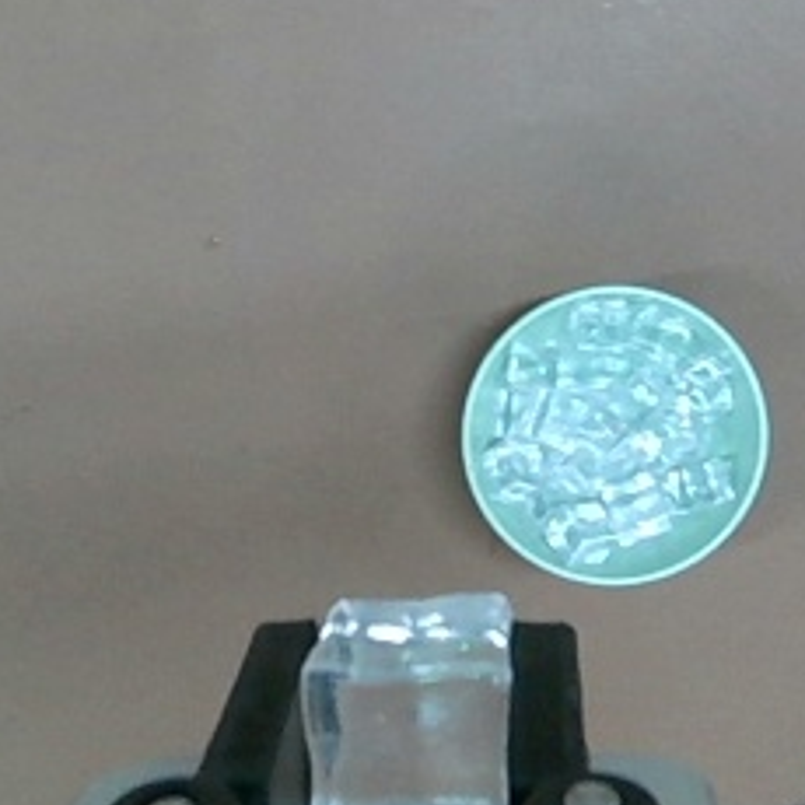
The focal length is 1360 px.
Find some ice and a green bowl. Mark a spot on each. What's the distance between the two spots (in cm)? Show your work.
Ice: pixel (404, 687), depth ≈ 16.5 cm
Green bowl: pixel (614, 411), depth ≈ 60.8 cm
Gap across the image ≈ 7.1 cm
Depth gap = 60.8 − 16.5 = 44.3 cm
Total distance = √(gap across the image² + depth gap²) = √(7.1² + 44.3²) = 44.9 cm
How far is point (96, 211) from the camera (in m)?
0.637
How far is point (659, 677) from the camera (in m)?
0.654
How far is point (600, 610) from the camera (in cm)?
65.1
